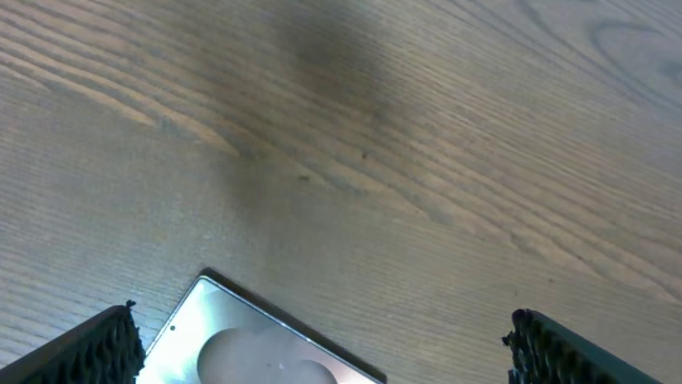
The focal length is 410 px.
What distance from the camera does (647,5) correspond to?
45.9 cm

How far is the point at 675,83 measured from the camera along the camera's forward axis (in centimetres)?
45.3

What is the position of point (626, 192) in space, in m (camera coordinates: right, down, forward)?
(0.283, 0.000, 0.409)

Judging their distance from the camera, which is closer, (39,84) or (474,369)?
(39,84)

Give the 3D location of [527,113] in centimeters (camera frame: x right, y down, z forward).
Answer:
(17.7, -7.4, 39.0)

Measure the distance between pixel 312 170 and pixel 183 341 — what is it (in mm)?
151

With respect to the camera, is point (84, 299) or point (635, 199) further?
point (635, 199)

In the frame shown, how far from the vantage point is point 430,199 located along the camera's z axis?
34.7cm

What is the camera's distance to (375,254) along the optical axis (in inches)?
12.84

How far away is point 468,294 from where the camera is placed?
1.127ft

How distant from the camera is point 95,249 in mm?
272

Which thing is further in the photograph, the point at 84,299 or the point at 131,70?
the point at 131,70

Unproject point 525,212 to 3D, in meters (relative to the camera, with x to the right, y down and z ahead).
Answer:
(0.166, 0.018, 0.372)

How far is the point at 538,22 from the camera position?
1.348 ft

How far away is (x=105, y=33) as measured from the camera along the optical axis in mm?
294

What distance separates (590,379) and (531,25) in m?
0.419

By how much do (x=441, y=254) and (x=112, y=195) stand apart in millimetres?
253

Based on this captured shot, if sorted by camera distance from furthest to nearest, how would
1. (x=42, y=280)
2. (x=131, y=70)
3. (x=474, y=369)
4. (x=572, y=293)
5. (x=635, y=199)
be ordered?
1. (x=635, y=199)
2. (x=572, y=293)
3. (x=474, y=369)
4. (x=131, y=70)
5. (x=42, y=280)

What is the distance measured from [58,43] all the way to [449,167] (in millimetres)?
313

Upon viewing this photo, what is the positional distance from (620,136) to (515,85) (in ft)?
0.426

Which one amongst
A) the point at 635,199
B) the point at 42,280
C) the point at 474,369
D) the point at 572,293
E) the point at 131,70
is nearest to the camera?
the point at 42,280

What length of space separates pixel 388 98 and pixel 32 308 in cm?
29.7

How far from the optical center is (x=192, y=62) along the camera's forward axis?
1.011 ft
